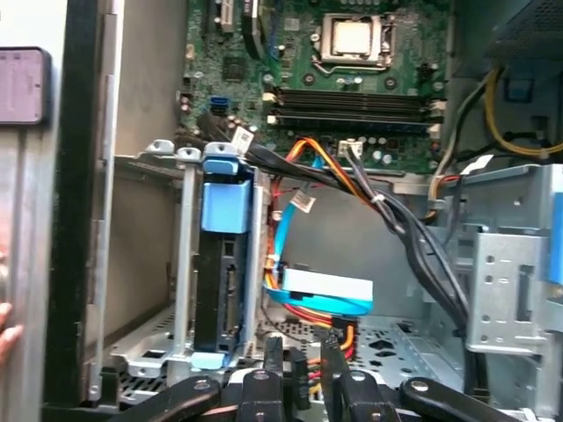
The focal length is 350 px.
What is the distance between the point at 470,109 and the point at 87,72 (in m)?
0.302

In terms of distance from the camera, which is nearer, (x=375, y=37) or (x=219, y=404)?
(x=219, y=404)

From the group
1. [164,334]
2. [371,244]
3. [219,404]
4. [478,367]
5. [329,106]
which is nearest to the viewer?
[219,404]

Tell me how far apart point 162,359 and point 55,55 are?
33.5 cm

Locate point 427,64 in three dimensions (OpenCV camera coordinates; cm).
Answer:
(13.2, -13.5, 31.1)

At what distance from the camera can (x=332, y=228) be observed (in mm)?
343

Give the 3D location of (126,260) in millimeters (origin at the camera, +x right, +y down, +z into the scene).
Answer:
(-112, 33, 249)

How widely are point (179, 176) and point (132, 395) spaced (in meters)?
0.183

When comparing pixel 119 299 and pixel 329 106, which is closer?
pixel 119 299

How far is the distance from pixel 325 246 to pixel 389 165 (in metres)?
0.097

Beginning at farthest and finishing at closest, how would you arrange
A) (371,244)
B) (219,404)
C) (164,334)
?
1. (371,244)
2. (164,334)
3. (219,404)

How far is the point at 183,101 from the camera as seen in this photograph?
1.059 ft

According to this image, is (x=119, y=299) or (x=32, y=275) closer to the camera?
(x=119, y=299)

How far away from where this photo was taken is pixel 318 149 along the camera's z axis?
281 mm

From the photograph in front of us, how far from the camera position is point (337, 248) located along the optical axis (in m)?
0.343

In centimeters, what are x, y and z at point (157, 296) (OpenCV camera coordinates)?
(-10.9, 7.1, 30.3)

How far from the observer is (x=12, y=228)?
361 millimetres

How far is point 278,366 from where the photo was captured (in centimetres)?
12.1

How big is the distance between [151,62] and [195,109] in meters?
0.065

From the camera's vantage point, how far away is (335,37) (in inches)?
12.55

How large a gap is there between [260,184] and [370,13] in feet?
0.717

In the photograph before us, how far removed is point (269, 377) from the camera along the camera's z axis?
0.109 meters

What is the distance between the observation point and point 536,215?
0.182 m
